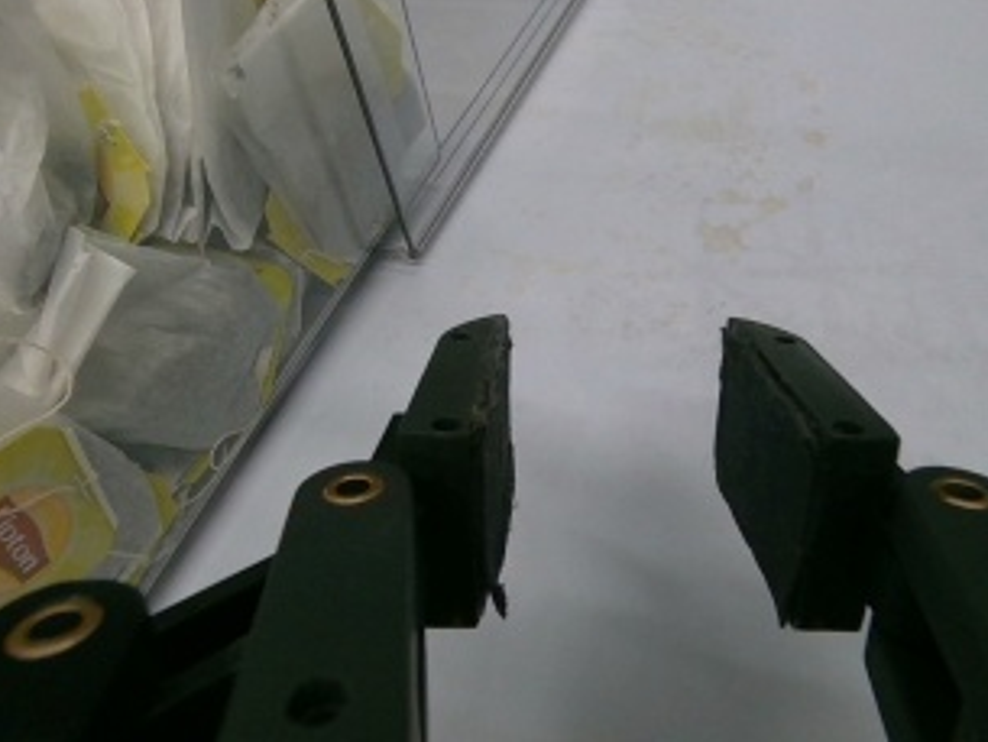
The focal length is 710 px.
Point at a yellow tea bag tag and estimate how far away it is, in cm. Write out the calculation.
Pixel: (124, 166)
Edge pixels: (111, 114), (132, 242)
Apparent size = √((132 − 111)² + (242 − 114)²) = 130 px
Real size ≈ 2.2 cm
Depth = focal length × real size ÷ apparent size = 710 × 2.2 ÷ 130 = 12.0 cm
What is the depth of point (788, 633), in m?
0.12
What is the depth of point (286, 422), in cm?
15.4
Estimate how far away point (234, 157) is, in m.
0.13
